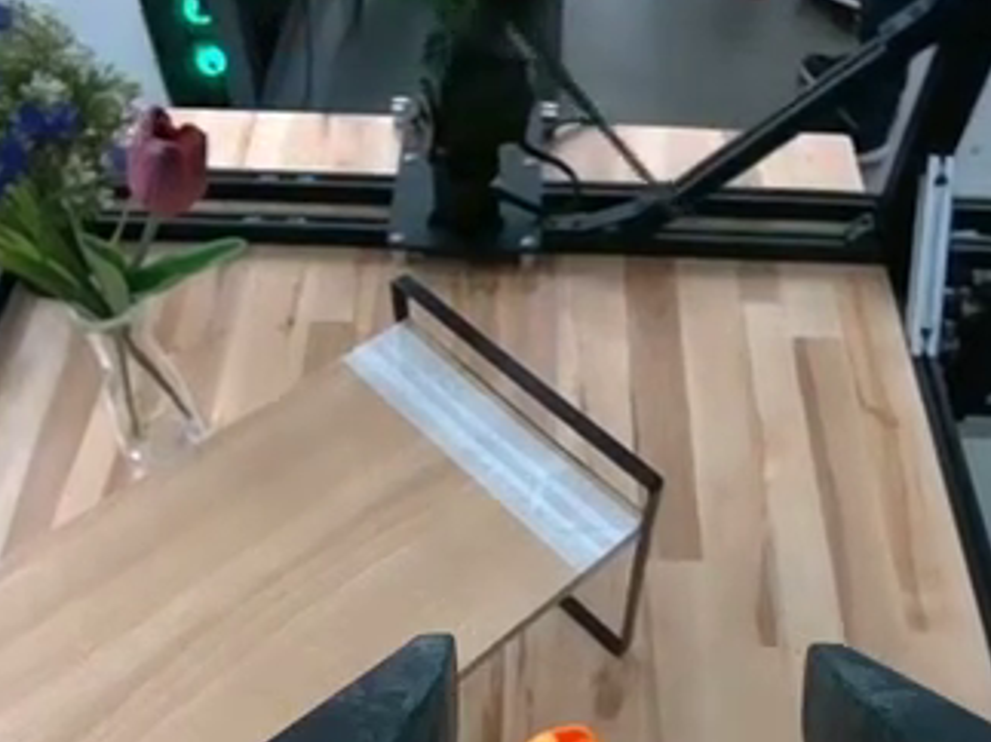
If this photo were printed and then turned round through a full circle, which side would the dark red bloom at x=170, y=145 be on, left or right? left
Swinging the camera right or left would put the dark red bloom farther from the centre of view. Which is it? right
